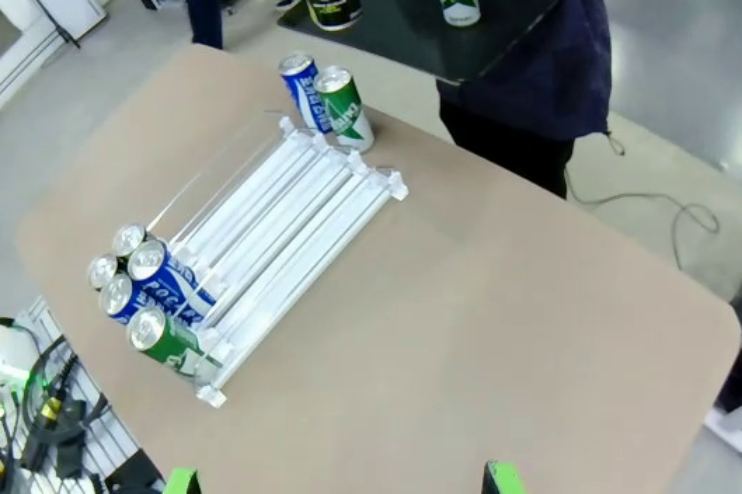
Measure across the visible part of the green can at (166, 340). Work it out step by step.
Physical size ≈ 5.0 cm
Edge pixels: (155, 360), (178, 321)
Apparent size = √((178 - 155)² + (360 - 321)²) = 45 px
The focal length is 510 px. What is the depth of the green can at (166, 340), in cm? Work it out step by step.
Depth = focal length × physical size / apparent size = 510 × 5.0 / 45 = 56.7 cm
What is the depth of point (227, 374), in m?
0.634
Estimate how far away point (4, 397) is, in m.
0.865
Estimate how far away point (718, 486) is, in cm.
114.6
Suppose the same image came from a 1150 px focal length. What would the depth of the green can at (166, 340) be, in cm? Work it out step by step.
Depth = focal length × physical size / apparent size = 1150 × 5.0 / 45 = 127.8 cm
